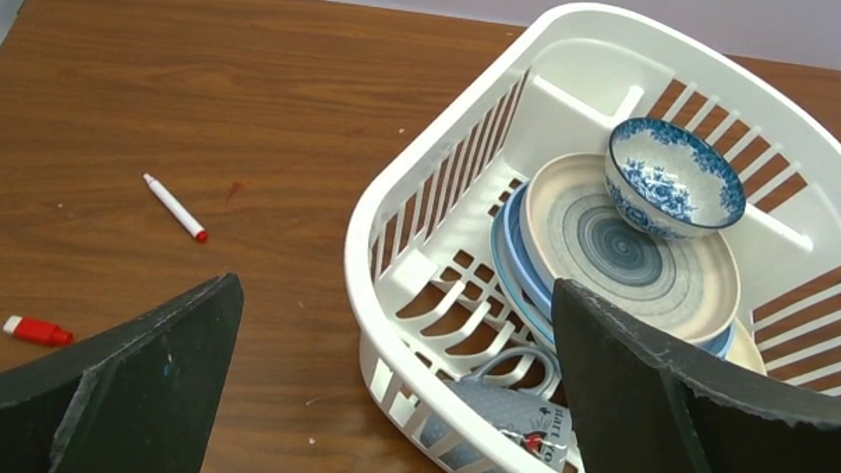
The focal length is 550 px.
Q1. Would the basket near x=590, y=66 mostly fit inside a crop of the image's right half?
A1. yes

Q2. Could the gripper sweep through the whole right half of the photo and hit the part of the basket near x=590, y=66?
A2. yes

